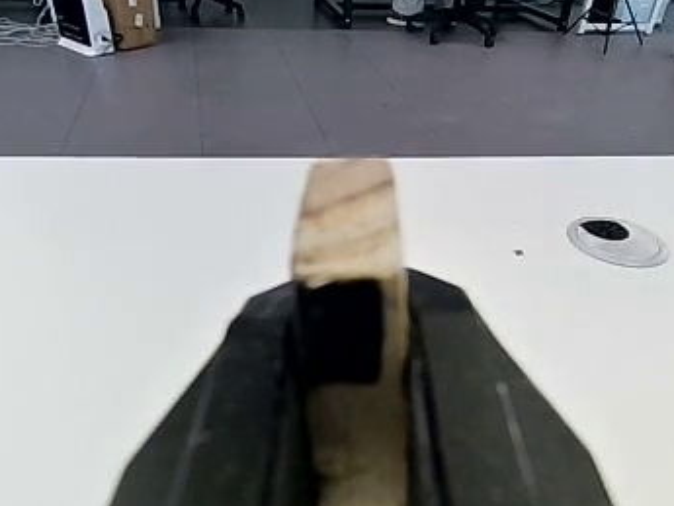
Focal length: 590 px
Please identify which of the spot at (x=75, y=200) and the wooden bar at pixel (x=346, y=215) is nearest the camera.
the wooden bar at pixel (x=346, y=215)

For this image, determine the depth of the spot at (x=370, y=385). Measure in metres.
approx. 0.072 m

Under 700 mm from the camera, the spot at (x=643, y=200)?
yep

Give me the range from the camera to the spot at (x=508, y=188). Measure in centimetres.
approx. 46.7 cm

